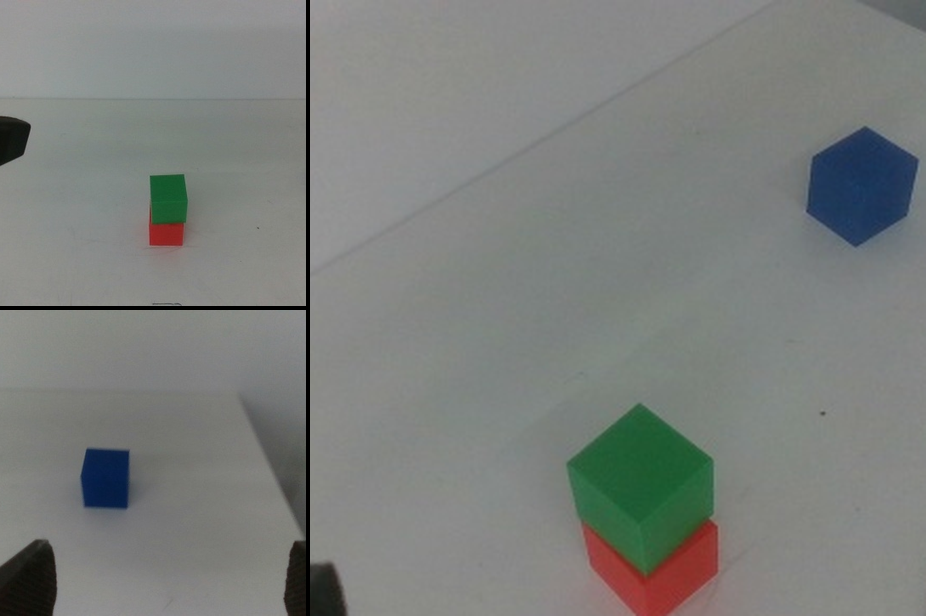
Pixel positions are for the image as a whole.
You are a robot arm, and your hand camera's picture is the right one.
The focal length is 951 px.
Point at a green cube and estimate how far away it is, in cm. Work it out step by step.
Location: (642, 482)
Opposite edges: (597, 532), (689, 440)
Span in the image = √((689 - 597)² + (532 - 440)²) = 130 px
Actual span ≈ 6.7 cm
Depth = focal length × actual span / span in the image = 951 × 6.7 / 130 = 49.0 cm
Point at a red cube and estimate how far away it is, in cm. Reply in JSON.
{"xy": [656, 573], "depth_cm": 48.4}
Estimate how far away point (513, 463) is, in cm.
60.0
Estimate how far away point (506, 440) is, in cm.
61.3
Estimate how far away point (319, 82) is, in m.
0.632
